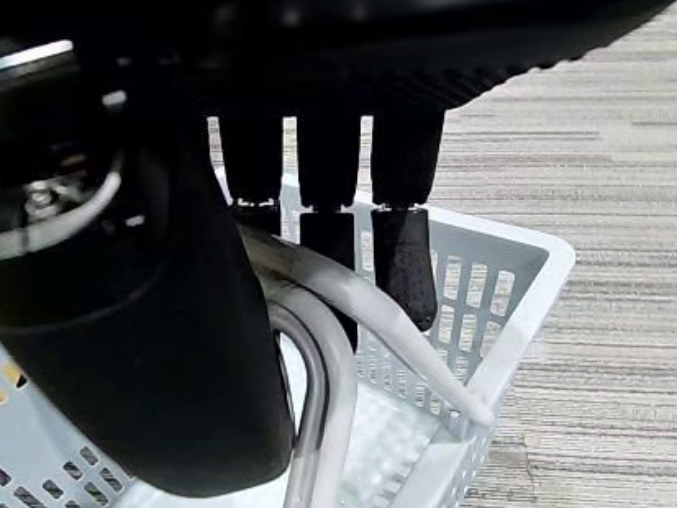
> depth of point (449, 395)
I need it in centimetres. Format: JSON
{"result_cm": 16.9}
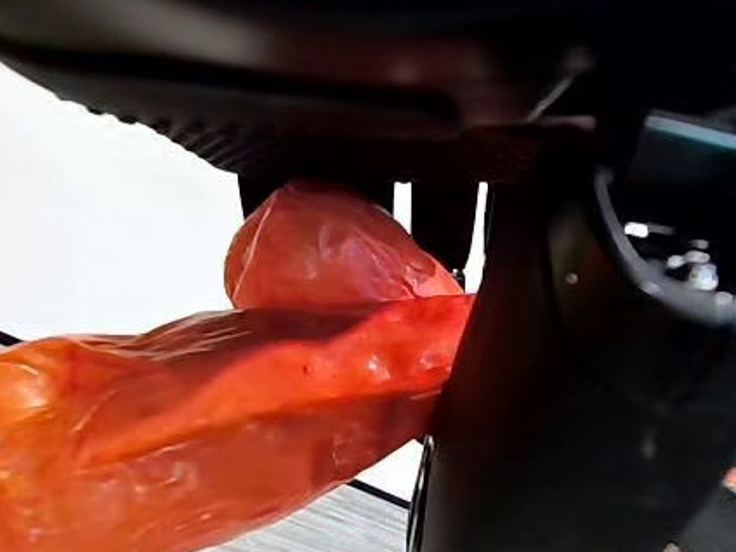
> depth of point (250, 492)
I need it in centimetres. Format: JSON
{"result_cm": 7.3}
